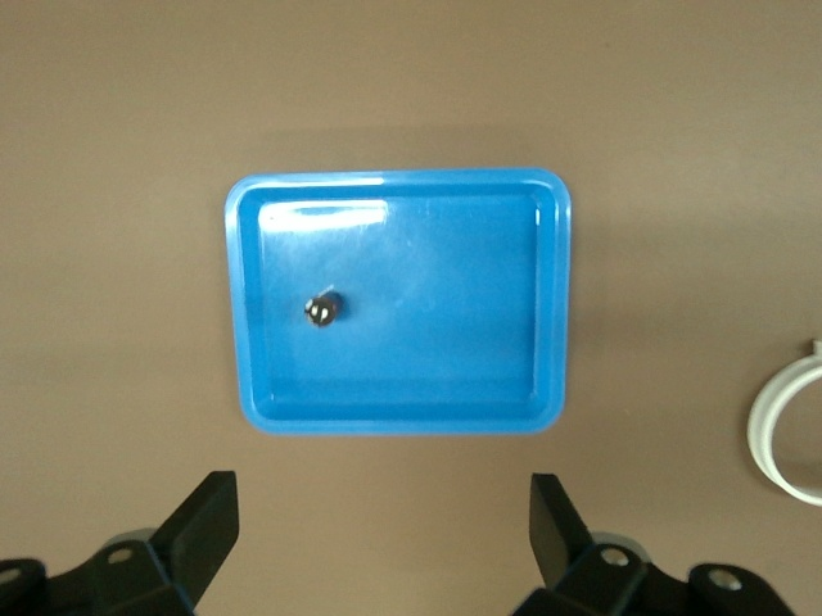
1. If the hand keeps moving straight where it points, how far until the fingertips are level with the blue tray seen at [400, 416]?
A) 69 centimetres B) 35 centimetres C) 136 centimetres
B) 35 centimetres
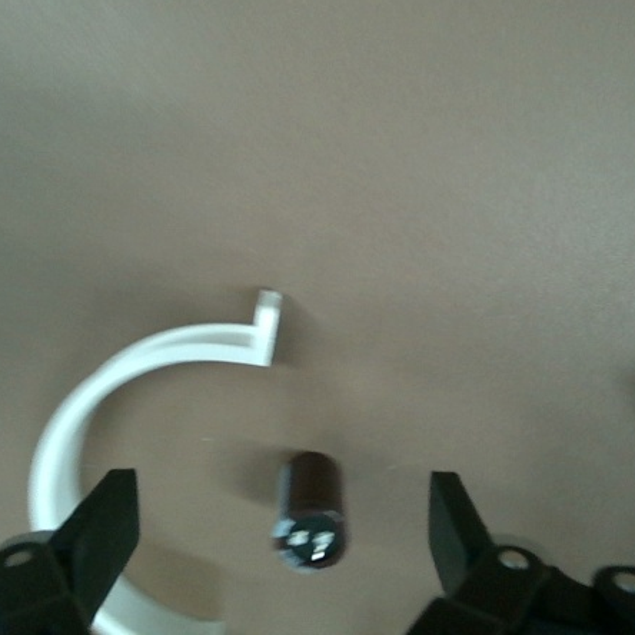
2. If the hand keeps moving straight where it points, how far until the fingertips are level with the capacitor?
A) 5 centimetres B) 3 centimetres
A) 5 centimetres
